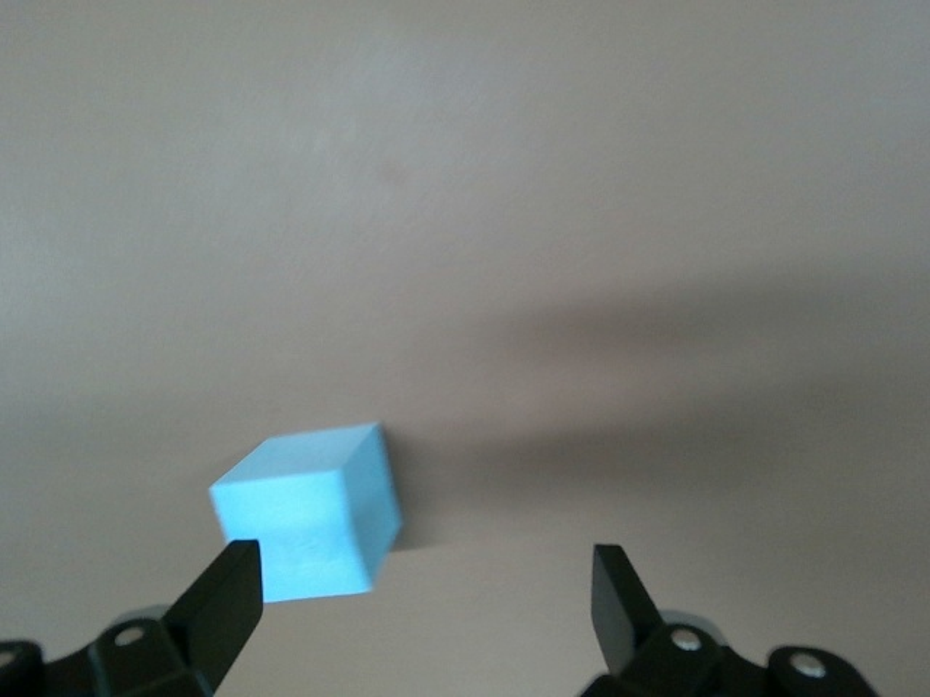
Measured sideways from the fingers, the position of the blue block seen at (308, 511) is 6 centimetres left.
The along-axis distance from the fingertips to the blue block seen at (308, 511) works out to 8 centimetres.
